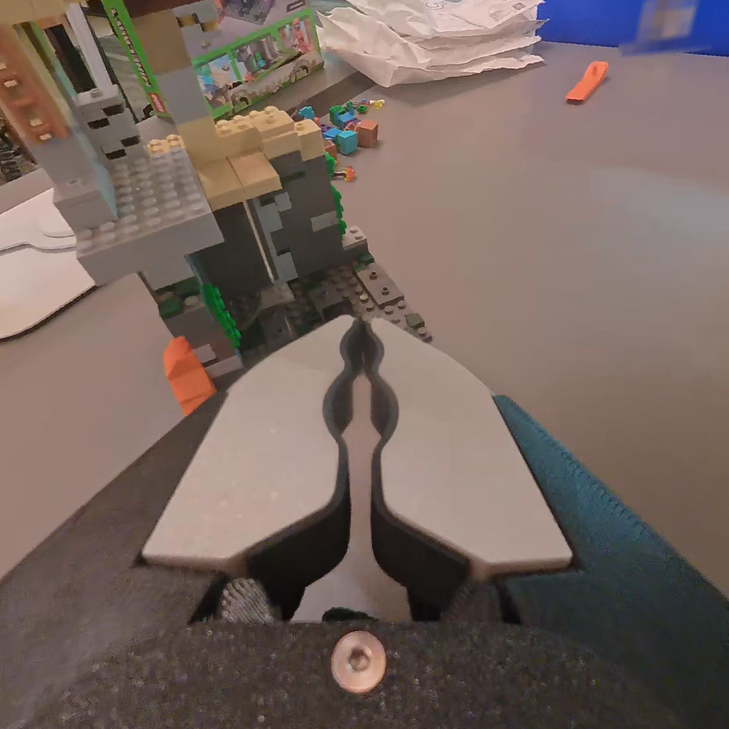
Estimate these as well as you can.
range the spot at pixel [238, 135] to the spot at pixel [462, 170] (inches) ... 7.8
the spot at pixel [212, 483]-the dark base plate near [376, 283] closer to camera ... spot at pixel [212, 483]
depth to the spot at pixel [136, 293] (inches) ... 11.6
